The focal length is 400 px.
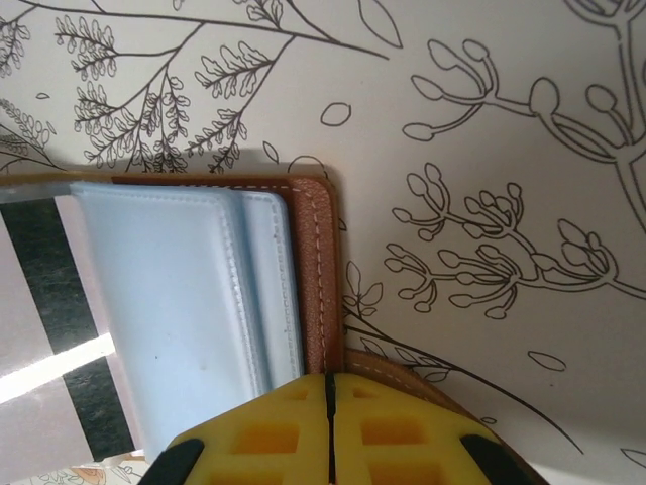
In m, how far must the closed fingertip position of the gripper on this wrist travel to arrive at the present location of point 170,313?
0.046

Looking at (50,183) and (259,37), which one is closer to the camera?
(259,37)

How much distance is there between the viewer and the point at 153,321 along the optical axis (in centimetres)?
10.5

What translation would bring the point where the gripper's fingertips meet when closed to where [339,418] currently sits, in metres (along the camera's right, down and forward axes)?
(0.001, -0.005, -0.024)

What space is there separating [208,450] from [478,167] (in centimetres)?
6.4

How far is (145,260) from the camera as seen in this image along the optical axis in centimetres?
9.9

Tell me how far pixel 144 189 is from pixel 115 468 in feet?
0.431

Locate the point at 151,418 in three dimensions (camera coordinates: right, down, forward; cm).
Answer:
(-5.5, 5.5, 12.3)

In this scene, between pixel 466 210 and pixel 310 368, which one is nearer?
pixel 466 210

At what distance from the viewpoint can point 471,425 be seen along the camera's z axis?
65 millimetres

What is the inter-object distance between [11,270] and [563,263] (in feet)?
0.438

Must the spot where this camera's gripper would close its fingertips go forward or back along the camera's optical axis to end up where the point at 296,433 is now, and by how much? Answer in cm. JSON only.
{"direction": "back", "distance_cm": 2.4}

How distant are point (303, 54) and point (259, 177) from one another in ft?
0.085

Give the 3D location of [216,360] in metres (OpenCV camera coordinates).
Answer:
(-0.028, 0.030, 0.101)

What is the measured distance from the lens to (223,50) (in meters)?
0.079

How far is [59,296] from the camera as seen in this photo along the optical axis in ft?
0.366

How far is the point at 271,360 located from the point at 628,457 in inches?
3.00

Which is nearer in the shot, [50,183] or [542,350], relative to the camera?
[542,350]

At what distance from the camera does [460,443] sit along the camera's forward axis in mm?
61

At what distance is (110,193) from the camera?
0.317ft

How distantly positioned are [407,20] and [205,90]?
0.143 ft

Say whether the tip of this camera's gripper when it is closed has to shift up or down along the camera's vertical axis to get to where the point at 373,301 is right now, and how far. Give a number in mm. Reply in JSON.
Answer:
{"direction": "up", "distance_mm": 23}

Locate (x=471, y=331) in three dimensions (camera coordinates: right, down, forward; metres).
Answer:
(0.029, 0.018, 0.079)

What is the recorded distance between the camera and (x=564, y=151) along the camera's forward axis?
0.062m

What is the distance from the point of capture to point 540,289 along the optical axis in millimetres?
71
